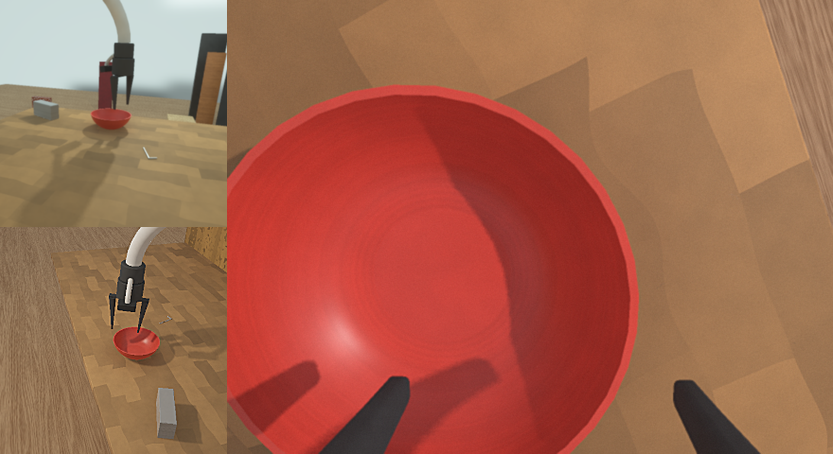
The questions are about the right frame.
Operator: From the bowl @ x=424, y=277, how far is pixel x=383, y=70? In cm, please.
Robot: Approximately 9.0cm.
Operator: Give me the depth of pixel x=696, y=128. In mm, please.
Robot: The camera is 190mm from pixel x=696, y=128.
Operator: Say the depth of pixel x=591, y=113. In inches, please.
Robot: The depth is 7.4in.
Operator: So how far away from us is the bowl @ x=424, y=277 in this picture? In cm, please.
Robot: About 19.3cm from the camera.
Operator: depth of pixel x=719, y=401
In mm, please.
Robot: I'd estimate 212mm.
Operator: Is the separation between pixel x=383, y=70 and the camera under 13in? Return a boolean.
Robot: True
